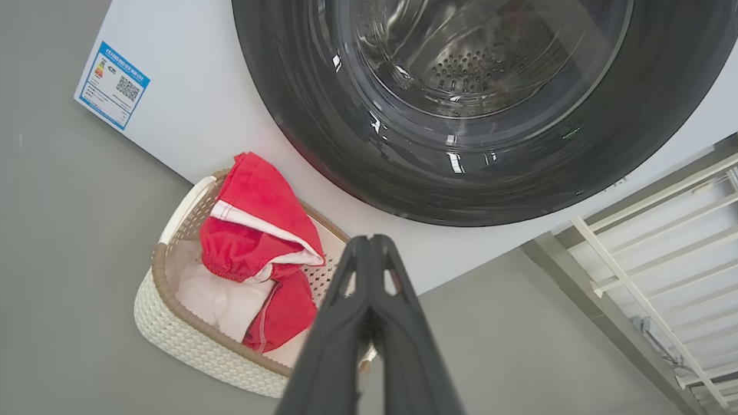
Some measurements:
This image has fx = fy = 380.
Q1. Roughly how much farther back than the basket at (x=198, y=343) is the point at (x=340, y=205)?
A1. 141 millimeters.

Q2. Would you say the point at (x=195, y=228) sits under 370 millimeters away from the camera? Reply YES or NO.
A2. NO.

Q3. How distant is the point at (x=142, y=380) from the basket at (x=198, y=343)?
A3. 86 millimeters.

